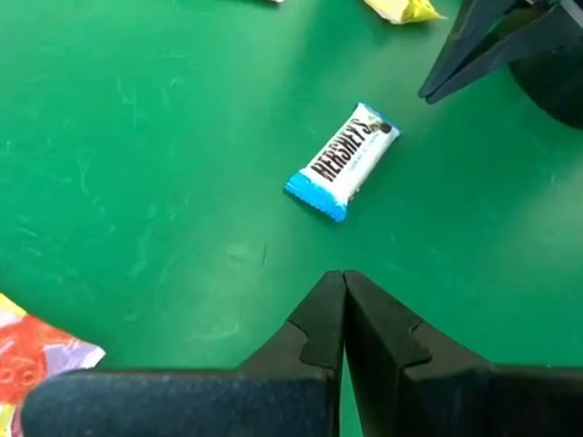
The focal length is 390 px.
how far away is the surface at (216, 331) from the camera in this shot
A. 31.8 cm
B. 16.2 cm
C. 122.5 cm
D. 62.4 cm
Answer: B
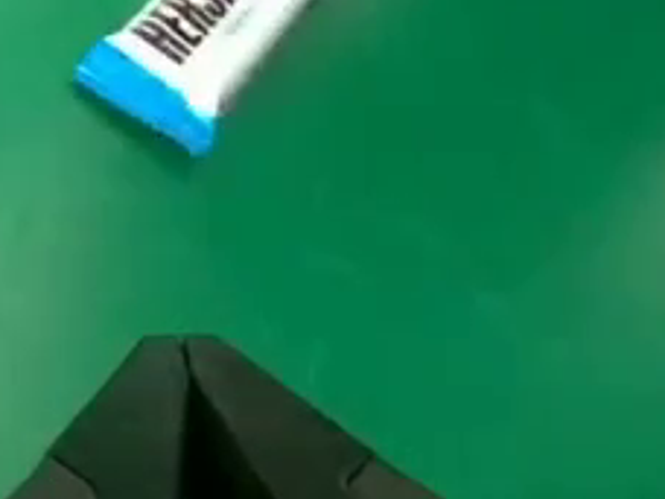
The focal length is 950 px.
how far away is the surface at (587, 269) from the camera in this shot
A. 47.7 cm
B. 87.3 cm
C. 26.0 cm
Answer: C
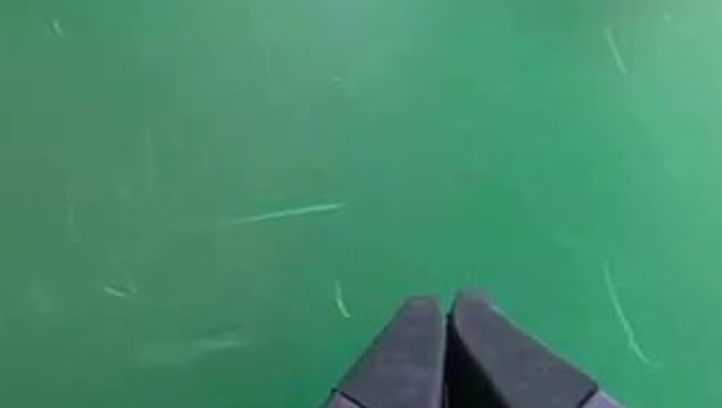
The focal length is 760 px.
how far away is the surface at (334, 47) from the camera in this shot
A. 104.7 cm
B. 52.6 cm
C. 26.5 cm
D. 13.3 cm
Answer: D
